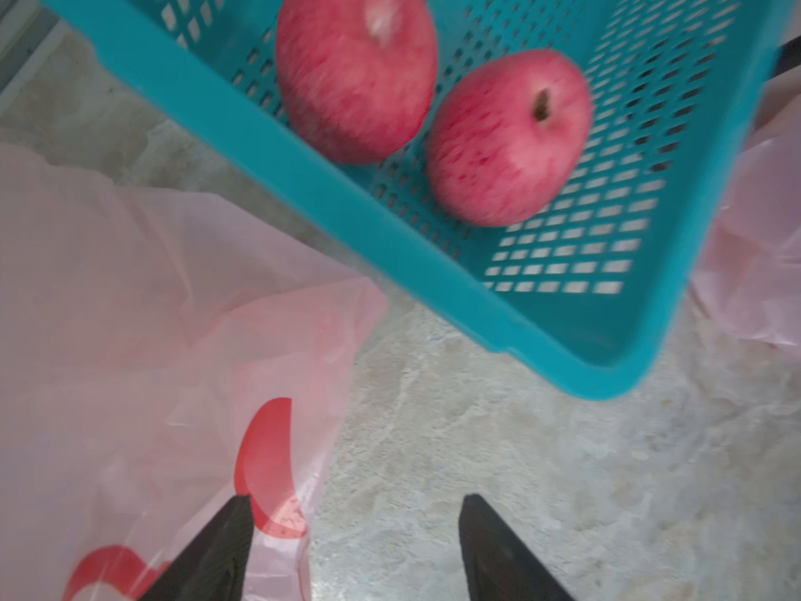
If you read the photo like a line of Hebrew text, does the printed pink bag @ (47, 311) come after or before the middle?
After
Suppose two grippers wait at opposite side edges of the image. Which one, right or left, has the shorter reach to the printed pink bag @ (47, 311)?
Left
